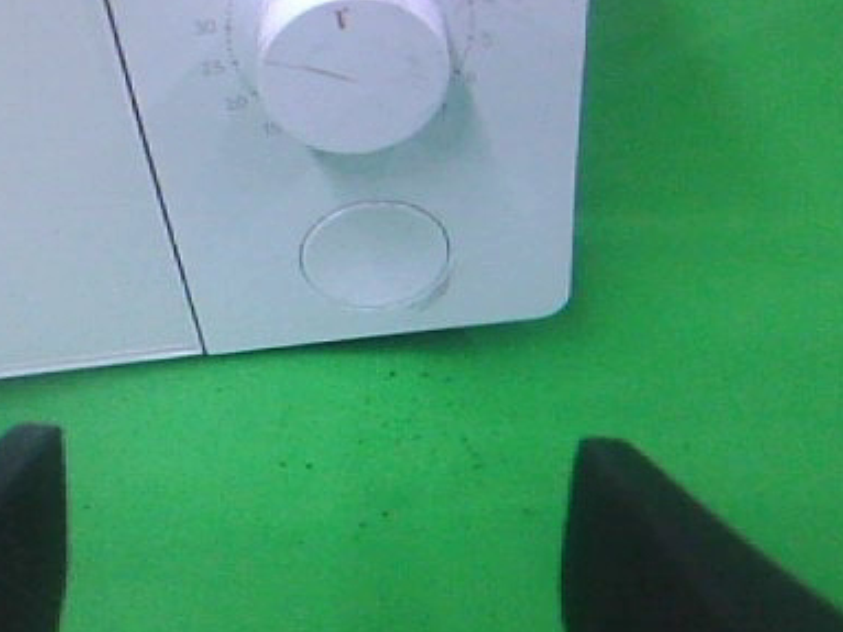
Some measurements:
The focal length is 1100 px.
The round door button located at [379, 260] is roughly 0.035 meters across.
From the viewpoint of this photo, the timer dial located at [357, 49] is 0.199 meters away.
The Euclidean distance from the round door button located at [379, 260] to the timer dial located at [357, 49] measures 0.069 meters.
